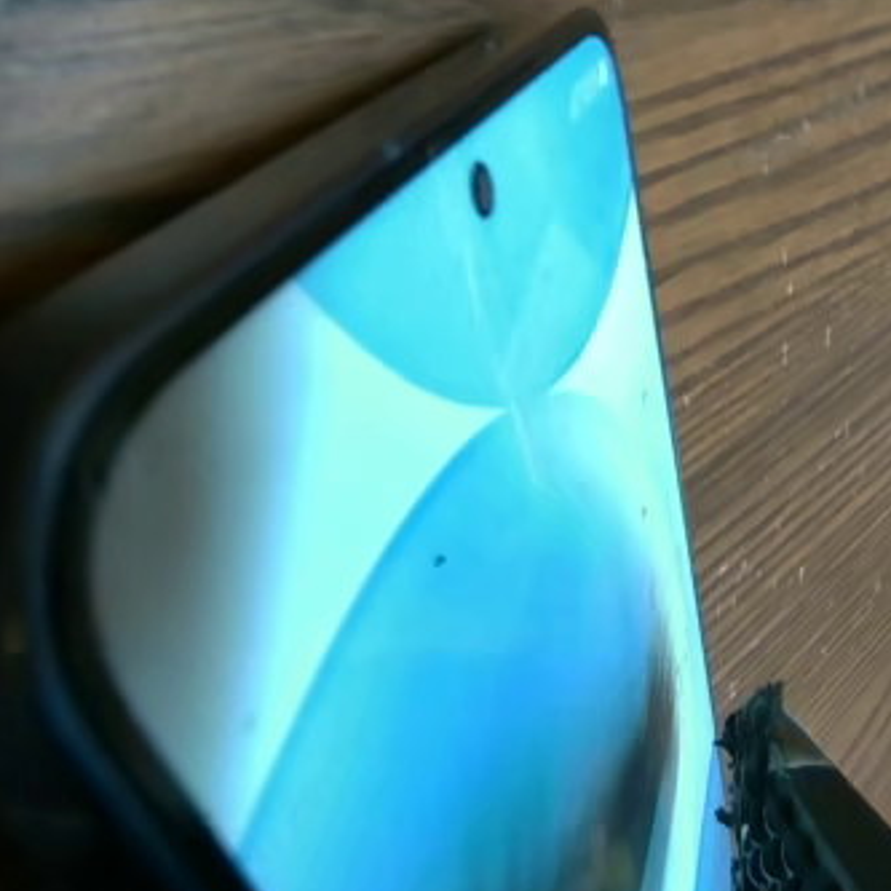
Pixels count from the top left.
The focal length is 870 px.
The camera is separated from the phone at column 421, row 584 by 7.1 cm.
Laterally, the phone at column 421, row 584 lies away from the gripper tips by 1.0 cm left.
